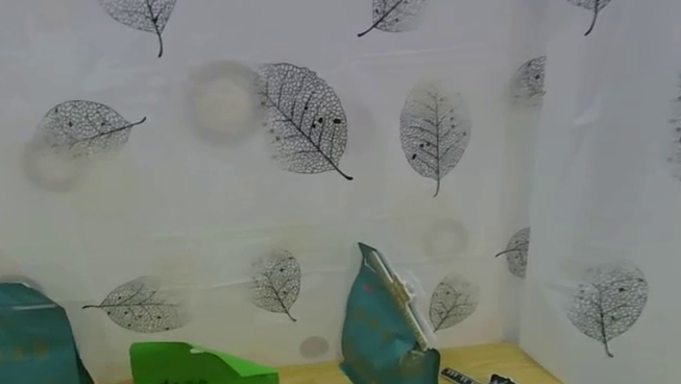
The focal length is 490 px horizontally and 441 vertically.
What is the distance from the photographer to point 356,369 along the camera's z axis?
0.677 metres

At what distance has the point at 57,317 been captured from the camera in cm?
54.1

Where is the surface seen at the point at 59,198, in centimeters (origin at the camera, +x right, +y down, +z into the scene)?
(-32.6, 0.4, 52.8)

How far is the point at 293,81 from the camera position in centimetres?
58.1

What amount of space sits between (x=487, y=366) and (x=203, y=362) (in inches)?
17.78

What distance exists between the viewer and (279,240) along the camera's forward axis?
642 mm

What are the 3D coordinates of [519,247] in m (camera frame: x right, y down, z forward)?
(0.255, 0.094, 0.798)

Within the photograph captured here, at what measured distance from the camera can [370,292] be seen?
665 millimetres

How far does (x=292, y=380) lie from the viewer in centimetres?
67.8

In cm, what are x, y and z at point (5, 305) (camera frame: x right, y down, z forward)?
(-40.2, 14.9, 51.6)

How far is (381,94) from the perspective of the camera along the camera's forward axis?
2.054ft

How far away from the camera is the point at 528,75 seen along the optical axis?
0.723m

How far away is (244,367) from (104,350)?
0.292 metres

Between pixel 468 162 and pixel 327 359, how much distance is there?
362 millimetres

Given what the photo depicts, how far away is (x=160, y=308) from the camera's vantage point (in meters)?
0.622

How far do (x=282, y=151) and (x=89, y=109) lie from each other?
0.742 ft
